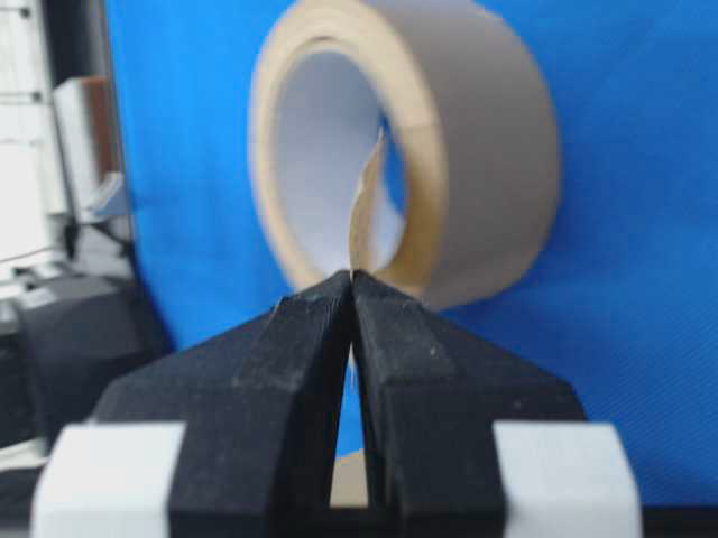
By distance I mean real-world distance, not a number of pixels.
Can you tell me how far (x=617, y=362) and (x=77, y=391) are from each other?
37.9 centimetres

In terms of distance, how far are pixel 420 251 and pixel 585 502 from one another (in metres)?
0.130

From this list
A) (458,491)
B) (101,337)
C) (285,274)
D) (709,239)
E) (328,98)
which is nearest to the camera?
(458,491)

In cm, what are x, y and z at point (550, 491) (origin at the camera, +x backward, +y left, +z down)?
(-6.1, -1.7, 2.0)

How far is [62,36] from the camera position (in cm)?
54.0

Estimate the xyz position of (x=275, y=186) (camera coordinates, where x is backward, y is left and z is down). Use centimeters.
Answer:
(-25.1, 2.5, -2.7)

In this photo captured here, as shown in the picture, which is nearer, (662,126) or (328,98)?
(662,126)

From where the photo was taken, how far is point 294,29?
0.220 metres

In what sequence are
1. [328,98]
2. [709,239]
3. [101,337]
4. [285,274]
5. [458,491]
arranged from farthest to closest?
[101,337] → [285,274] → [328,98] → [709,239] → [458,491]

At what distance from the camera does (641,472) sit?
0.664ft

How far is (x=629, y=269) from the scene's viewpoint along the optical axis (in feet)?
0.640

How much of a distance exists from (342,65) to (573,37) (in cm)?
7.2

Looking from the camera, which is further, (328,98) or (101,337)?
(101,337)

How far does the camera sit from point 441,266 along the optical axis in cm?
18.9

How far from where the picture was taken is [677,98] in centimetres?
17.5

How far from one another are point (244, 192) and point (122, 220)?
0.179 metres

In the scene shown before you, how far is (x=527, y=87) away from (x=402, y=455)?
0.156m

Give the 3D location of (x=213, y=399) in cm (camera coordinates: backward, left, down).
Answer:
(-7.1, 1.3, 1.4)

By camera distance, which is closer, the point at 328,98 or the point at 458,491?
the point at 458,491

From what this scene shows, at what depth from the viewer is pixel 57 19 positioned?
1.762 ft

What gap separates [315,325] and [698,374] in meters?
0.127

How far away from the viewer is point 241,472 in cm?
6.2

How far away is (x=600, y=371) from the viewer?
0.209 m
